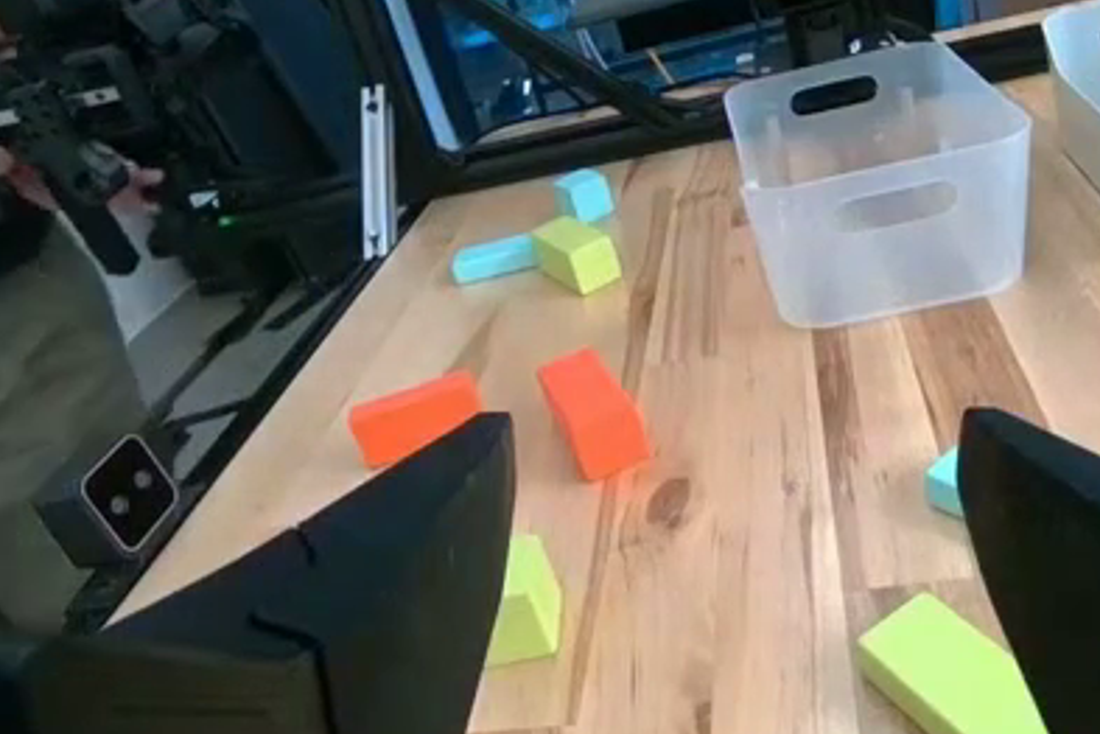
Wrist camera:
Query: If the wrist camera were aimed at the red-orange block at pixel column 597, row 413, which way should it pan to aim at the lime green bar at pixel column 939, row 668, right or left?
Result: right
Query: Suppose someone insists the lime green bar is not closer to the camera than the red-orange block at pixel column 597, row 413. Are they right or wrong?
Result: wrong
Query: If both were the same real size, which would look bigger in the photo: the lime green bar or the red-orange block at pixel column 597, row 413?
Result: the lime green bar
Query: If a person has spotted the lime green bar, is looking rightward in the picture the right advice for finding the small green block at pixel column 527, row 623?
Result: no
Query: If y coordinates were measured upward from the bottom edge of the photo, which of the red-orange block at pixel column 597, row 413 or the lime green bar would have the larger y?
Result: the red-orange block
